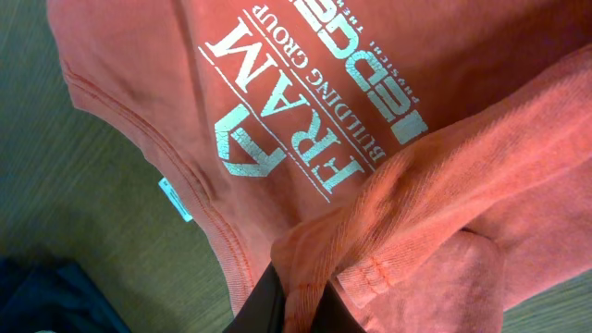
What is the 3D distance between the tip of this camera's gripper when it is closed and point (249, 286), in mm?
119

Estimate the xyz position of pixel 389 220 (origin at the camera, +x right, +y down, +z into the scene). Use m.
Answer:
(0.034, 0.020, 0.110)

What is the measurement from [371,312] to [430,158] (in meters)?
0.093

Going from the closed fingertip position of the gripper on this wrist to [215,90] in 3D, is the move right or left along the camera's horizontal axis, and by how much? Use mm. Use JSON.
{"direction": "left", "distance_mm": 41}

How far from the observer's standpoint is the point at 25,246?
0.281 meters

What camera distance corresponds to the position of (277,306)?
0.219ft

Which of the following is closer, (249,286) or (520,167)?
(520,167)

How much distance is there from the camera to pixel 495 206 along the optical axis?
13.4 cm

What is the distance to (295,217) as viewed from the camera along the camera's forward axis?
0.555 ft

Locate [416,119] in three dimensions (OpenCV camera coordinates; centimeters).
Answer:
(5.5, -2.2, 13.8)

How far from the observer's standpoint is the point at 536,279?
0.139m

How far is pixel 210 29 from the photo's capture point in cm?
14.6

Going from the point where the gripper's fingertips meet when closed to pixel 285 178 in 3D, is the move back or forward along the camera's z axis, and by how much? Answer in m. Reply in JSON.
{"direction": "forward", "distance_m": 0.069}

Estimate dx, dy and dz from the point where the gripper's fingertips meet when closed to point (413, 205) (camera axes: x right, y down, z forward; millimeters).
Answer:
(44, -19, 16)

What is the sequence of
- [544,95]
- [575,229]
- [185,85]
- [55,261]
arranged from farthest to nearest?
[55,261] → [185,85] → [575,229] → [544,95]

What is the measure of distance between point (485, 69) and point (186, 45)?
148 mm

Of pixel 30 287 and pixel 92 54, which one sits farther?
pixel 30 287

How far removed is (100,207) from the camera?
23.1 cm

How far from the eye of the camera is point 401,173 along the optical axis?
11.3cm

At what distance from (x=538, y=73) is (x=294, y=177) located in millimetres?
116

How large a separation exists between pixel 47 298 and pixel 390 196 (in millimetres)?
281

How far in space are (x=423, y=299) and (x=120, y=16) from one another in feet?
0.747

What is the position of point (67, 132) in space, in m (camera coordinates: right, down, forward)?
(-0.169, -0.025, 0.219)

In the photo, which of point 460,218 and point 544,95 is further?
point 460,218

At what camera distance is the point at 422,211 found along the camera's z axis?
116mm

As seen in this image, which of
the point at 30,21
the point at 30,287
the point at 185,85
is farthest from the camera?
the point at 30,287

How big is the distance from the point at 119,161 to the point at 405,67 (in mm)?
193
